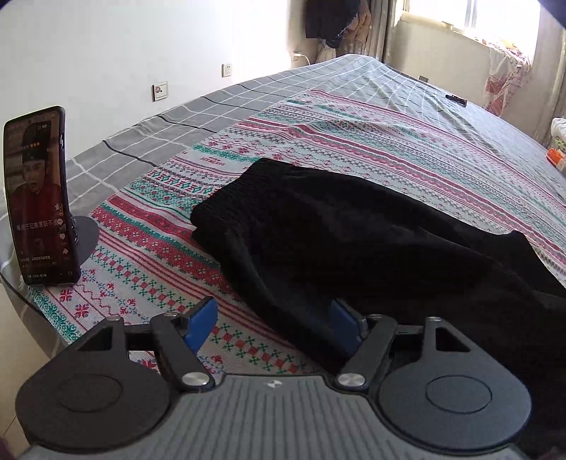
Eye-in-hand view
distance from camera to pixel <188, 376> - 5.9 centimetres
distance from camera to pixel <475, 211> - 32.3 centimetres
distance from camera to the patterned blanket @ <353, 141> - 43.3 centimetres
